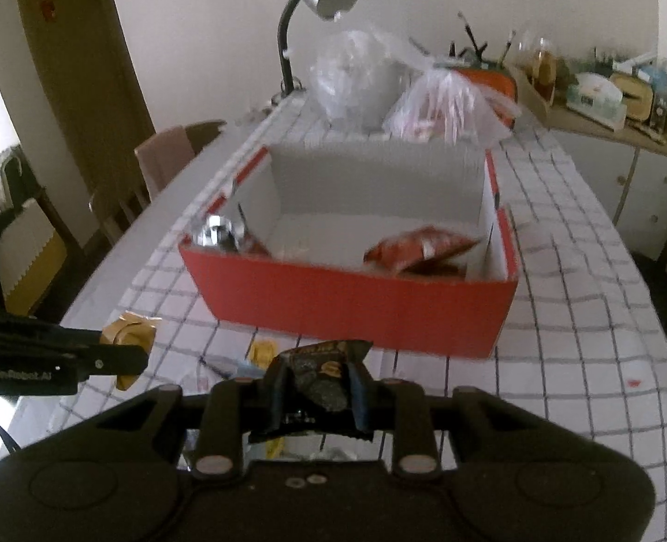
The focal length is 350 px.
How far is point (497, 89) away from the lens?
0.52 metres

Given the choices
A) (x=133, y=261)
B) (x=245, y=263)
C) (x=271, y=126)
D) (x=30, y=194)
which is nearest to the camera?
(x=245, y=263)

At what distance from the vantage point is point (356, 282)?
0.795ft

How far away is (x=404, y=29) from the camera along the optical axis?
31.56 inches

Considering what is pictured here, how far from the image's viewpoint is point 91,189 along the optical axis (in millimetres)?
1815

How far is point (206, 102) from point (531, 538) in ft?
4.24

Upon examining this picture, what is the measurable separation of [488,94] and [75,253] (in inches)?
83.62

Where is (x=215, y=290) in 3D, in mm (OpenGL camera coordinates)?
(-110, -18, -310)

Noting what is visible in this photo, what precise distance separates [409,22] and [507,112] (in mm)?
509

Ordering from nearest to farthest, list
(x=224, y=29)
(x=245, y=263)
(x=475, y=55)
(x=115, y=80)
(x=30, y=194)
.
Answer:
(x=245, y=263) < (x=475, y=55) < (x=224, y=29) < (x=30, y=194) < (x=115, y=80)

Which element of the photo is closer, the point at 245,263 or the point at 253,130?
the point at 245,263

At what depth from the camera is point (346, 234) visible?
0.43 meters

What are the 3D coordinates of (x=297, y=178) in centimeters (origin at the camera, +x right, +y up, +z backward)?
(-4.7, 12.2, -44.4)

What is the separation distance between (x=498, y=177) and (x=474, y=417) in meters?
0.53

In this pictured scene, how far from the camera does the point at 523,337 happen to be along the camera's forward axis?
295mm

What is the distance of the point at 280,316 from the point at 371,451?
14.5 cm

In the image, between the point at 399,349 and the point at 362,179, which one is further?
the point at 362,179

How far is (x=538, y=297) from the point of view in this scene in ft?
1.07

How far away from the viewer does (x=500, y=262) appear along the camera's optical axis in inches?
9.89

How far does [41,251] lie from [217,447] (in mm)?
1999

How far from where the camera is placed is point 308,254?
16.43 inches

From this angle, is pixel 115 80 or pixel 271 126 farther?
pixel 115 80

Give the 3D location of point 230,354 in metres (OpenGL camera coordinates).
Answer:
(-0.101, -0.082, -0.325)
